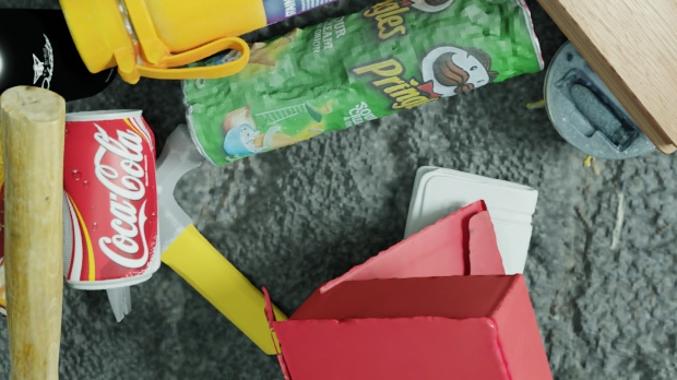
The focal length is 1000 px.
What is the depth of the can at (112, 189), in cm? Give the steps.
Edge pixels: (103, 112), (111, 289)
Actual size ≈ 11.0 cm
Size in pixels = √((111 - 103)² + (289 - 112)²) = 177 px
Depth = focal length × actual size / size in pixels = 1000 × 11.0 / 177 = 62.1 cm
